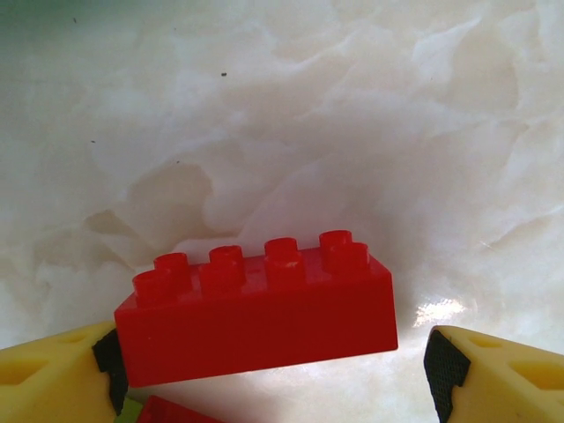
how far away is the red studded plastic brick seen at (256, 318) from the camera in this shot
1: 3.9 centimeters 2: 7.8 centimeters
2
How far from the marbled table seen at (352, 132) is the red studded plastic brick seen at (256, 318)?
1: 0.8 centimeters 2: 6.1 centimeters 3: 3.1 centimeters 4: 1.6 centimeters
2
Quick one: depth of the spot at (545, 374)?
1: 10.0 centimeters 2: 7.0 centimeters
2
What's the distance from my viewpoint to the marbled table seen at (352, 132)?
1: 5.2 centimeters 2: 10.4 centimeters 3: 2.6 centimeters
2
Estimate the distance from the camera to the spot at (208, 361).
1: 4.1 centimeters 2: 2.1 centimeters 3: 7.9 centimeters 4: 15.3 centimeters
3
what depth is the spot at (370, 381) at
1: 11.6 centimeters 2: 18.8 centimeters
1
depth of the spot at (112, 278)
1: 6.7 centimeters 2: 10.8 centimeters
2
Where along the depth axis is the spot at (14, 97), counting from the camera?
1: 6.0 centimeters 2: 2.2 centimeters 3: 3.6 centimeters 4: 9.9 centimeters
4
